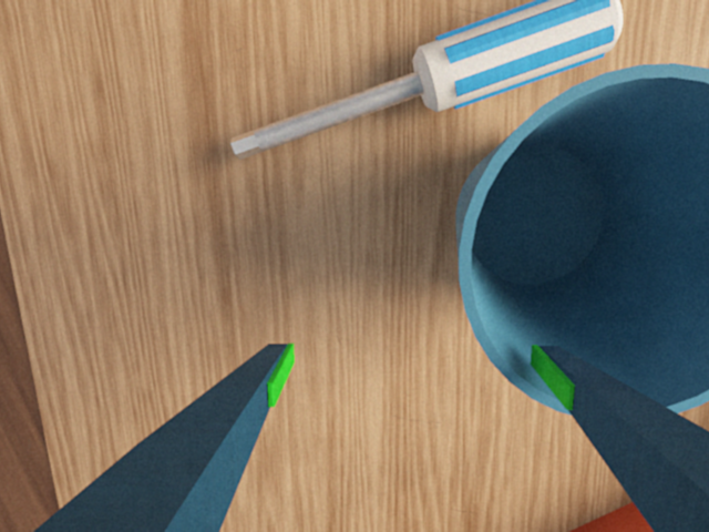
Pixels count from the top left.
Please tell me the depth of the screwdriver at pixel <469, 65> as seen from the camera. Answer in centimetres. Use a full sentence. The camera is separated from the screwdriver at pixel <469, 65> by 16.6 cm.
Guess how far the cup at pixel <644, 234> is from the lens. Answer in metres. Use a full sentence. The camera sees the cup at pixel <644, 234> at a depth of 0.173 m.
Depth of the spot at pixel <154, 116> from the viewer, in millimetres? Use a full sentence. The spot at pixel <154, 116> appears at a camera distance of 198 mm.
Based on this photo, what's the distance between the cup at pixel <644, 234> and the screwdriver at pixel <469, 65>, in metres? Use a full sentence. The 3D distance between the cup at pixel <644, 234> and the screwdriver at pixel <469, 65> comes to 0.089 m.
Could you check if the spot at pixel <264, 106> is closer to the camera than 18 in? Yes.
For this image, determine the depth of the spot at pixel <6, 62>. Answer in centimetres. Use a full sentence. The camera sees the spot at pixel <6, 62> at a depth of 19.6 cm.
